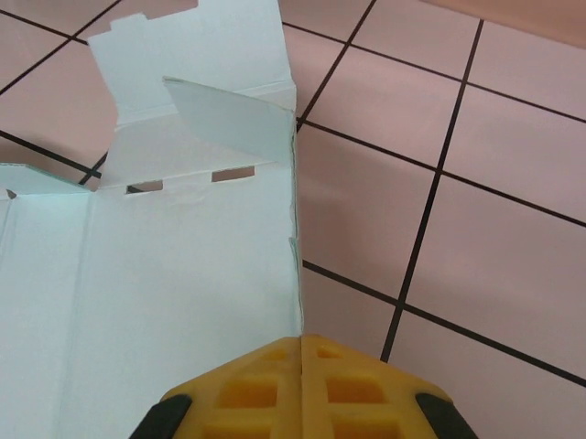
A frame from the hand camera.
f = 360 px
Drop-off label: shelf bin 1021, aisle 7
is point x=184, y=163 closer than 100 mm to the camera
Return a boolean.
false
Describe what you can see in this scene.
An unfolded, pale cardboard box with flaps and slots lies on a floor of pinkish tiles with dark grout lines. Your yellow gripper fingers are at the bottom of the view, close to the edge of the cardboard.
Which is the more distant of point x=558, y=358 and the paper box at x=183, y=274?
point x=558, y=358
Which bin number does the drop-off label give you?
Bin 1021
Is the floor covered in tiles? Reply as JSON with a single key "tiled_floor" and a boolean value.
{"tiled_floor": true}
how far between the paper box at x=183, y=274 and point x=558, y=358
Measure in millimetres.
191
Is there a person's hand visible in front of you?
No, no hand is visible.
